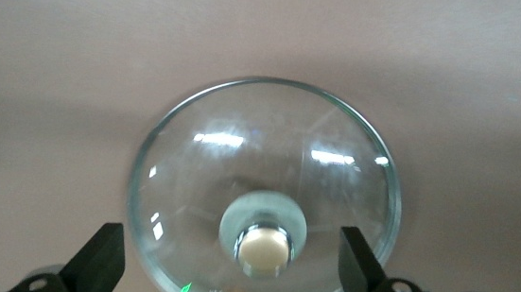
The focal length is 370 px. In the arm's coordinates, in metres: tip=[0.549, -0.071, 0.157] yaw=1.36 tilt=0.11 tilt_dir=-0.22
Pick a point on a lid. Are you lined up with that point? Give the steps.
Lid: pixel (261, 150)
Going straight down, the gripper lands at: (243, 146)
Gap right in the image ≈ 0.015 m
Gap up in the image ≈ -0.004 m
Image right, in the arm's axes = (cos(yaw), sin(yaw)) = (cos(1.36), sin(1.36)) = (0.209, 0.978)
Image up, in the arm's axes = (-sin(yaw), cos(yaw)) = (-0.978, 0.209)
Move = gap right × image right + gap up × image up = 0.015 × (0.209, 0.978) + (-0.004) × (-0.978, 0.209) = (0.007, 0.014) m
New position = tip + move = (0.549, -0.071) + (0.007, 0.014) = (0.556, -0.057) m
Distance to move = √(0.007² + 0.014²) = 0.016 m
Lined up (within 0.02 m)? 0.016 < 0.02, so yes
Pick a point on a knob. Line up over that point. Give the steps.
Knob: pixel (263, 248)
Going straight down, the gripper lands at: (243, 146)
Gap right in the image ≈ 0.015 m
Gap up in the image ≈ -0.063 m
Image right, in the arm's axes = (cos(yaw), sin(yaw)) = (cos(1.36), sin(1.36)) = (0.209, 0.978)
Image up, in the arm's axes = (-sin(yaw), cos(yaw)) = (-0.978, 0.209)
Move = gap right × image right + gap up × image up = 0.015 × (0.209, 0.978) + (-0.063) × (-0.978, 0.209) = (0.065, 0.002) m
New position = tip + move = (0.549, -0.071) + (0.065, 0.002) = (0.614, -0.069) m
Distance to move = √(0.065² + 0.002²) = 0.065 m
Lined up already (within 0.02 m)? 0.065 ≥ 0.02, so no
